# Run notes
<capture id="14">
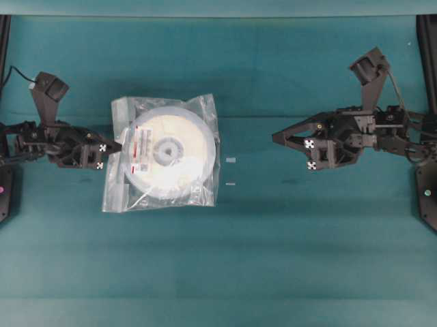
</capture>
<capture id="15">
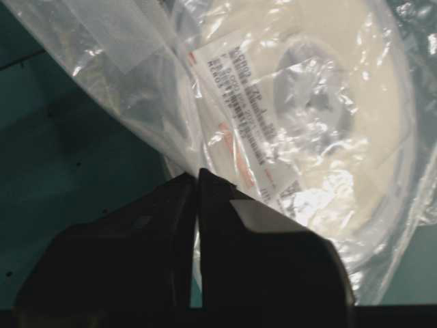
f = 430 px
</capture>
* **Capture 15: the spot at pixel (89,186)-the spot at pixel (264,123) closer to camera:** spot at pixel (89,186)
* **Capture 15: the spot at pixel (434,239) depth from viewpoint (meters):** 0.29
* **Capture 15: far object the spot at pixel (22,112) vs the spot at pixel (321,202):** spot at pixel (321,202)
